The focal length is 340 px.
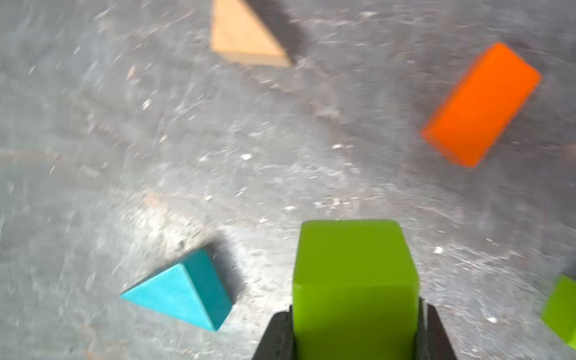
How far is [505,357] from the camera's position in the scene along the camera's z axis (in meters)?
0.21

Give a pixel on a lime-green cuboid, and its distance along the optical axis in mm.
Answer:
[354,269], 79 mm

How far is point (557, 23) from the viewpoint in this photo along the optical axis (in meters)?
0.18

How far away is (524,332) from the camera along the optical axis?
205 millimetres

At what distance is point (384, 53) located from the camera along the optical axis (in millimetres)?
205

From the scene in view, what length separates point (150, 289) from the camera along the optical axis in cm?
21.1

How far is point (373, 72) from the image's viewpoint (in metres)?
0.21

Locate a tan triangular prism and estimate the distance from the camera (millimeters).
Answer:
[244,30], 189 millimeters

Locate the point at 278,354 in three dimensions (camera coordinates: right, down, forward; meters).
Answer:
(-0.001, 0.036, 0.081)

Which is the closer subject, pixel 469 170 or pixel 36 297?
pixel 469 170

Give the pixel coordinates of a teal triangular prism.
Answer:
(180, 295)

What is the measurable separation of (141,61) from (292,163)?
11.7 cm

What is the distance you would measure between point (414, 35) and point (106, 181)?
218 mm

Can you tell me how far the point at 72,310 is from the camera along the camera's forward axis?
25.3 cm

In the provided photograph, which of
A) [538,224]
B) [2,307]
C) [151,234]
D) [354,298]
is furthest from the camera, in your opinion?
[2,307]

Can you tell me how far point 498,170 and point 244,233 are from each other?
0.549 feet

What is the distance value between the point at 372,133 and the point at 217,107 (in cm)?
10.1

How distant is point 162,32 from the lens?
0.23 m

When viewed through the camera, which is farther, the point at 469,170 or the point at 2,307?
the point at 2,307

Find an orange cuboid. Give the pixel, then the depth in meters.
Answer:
(482, 103), 0.174 meters

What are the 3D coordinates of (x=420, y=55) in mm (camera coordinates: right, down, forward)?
(85, -74, 202)
